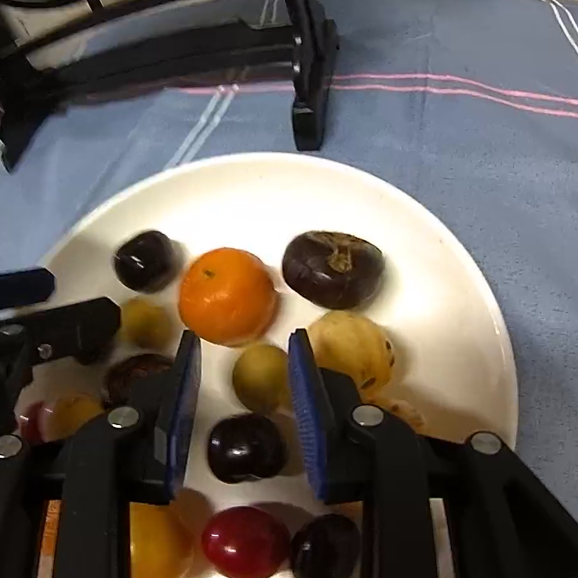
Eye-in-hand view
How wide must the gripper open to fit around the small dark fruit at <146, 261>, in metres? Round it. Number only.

0.04

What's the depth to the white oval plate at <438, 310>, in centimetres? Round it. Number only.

15

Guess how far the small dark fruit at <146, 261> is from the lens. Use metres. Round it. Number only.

0.20

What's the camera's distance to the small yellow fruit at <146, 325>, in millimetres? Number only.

191

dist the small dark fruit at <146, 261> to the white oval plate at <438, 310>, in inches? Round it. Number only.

6

